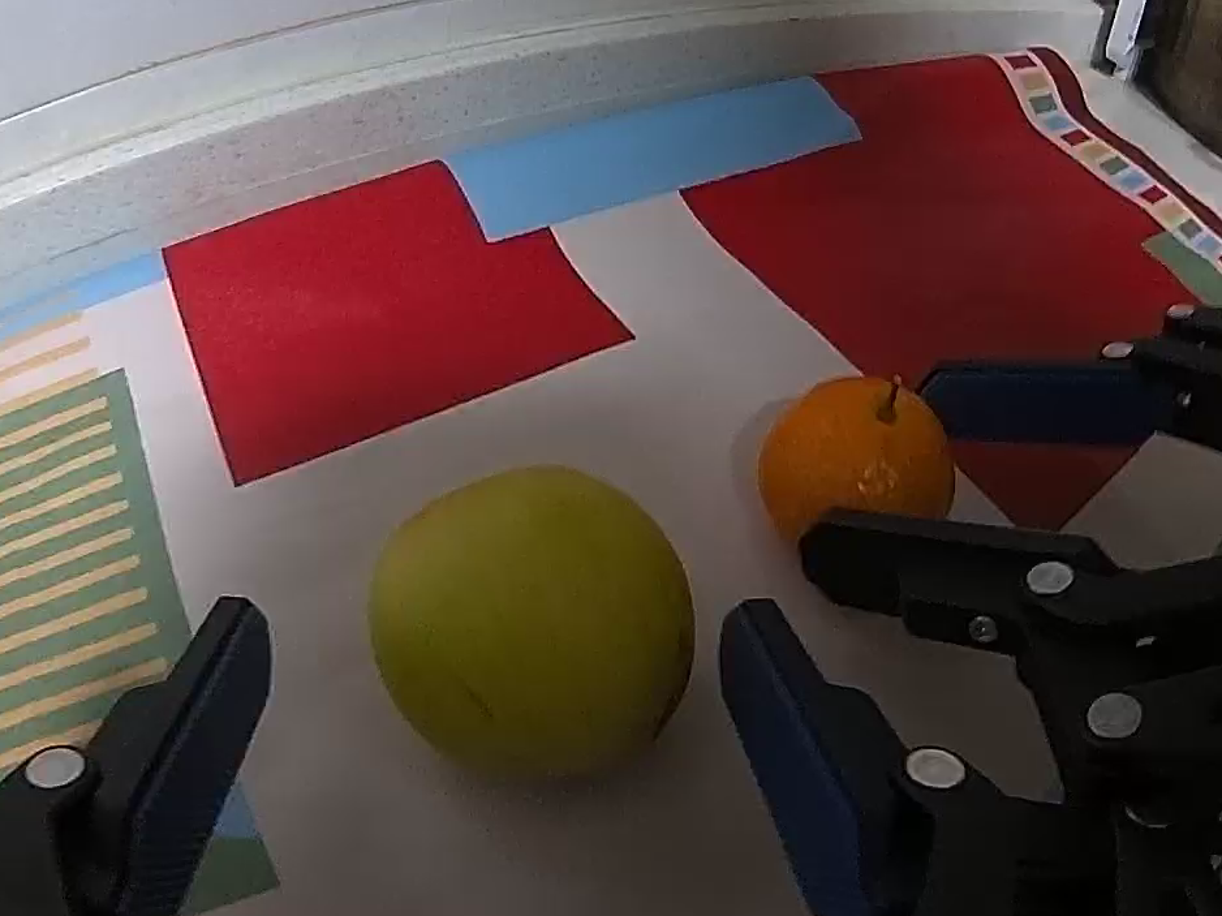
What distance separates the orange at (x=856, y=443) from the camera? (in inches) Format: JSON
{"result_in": 5.4}
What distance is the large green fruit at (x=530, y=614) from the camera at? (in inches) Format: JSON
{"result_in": 4.1}
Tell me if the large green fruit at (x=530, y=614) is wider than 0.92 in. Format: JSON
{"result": true}
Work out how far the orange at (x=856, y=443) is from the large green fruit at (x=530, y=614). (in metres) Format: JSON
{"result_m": 0.073}
